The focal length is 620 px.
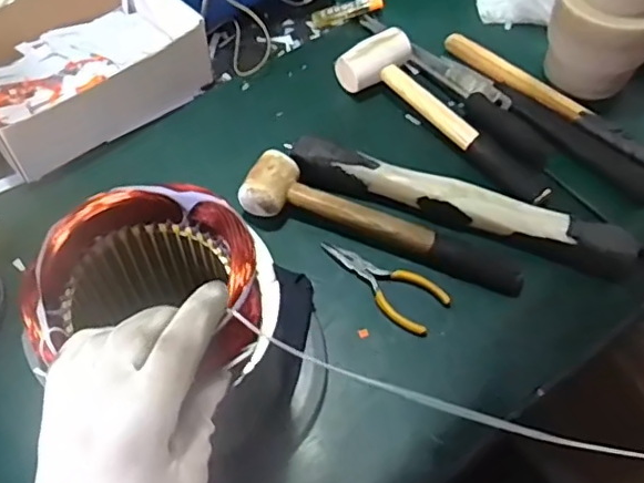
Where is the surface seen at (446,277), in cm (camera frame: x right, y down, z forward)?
(11.1, 3.2, 55.9)

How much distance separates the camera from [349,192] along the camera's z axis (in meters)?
0.605

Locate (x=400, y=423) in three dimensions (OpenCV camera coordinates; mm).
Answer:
(61, 142, 484)

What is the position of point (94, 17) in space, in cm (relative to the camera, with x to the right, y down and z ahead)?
(-28.4, -28.0, 76.6)

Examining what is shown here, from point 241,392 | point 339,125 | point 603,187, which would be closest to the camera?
point 241,392

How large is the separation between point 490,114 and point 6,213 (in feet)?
1.664

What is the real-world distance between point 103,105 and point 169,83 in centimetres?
7.6

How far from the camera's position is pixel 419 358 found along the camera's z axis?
1.713 ft

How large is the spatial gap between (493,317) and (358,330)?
119 millimetres

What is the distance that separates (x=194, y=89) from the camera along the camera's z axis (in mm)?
704

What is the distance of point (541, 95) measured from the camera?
67.6 centimetres

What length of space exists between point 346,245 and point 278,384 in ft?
0.504

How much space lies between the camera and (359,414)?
486 mm

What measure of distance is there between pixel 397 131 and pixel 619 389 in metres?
0.511

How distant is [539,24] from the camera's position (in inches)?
29.92

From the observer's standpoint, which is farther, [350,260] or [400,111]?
[400,111]

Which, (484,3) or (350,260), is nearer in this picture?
(350,260)

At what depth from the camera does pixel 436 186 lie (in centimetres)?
58.4

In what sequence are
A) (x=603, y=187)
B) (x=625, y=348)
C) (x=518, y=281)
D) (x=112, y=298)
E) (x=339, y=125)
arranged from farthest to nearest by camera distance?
(x=625, y=348) > (x=339, y=125) > (x=603, y=187) > (x=518, y=281) > (x=112, y=298)

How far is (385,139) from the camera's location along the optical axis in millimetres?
688

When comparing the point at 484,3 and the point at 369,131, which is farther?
the point at 484,3

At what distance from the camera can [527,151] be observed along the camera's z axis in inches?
25.44

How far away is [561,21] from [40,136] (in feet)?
1.783
